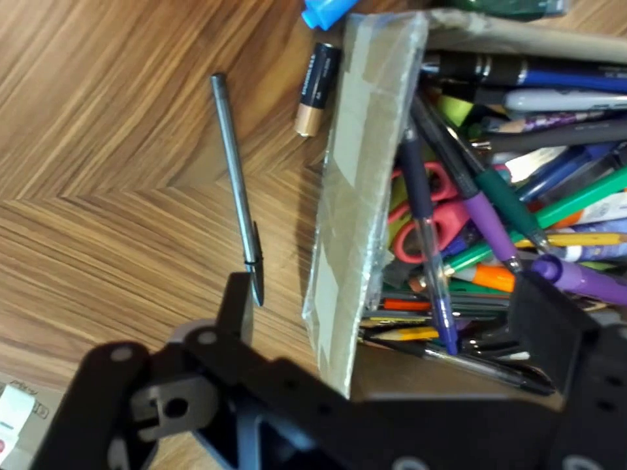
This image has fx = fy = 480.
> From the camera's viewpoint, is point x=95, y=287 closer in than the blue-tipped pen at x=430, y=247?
No
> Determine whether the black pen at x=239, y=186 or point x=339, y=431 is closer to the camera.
Point x=339, y=431, it seems.
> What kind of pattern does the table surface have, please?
A striped wood grain
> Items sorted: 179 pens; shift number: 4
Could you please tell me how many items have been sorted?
179 pens
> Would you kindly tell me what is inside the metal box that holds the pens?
The box is actually cardboard rather than metal, and it holds pens, pencils and scissors.
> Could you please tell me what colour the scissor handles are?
The scissor handles are pinkish red.
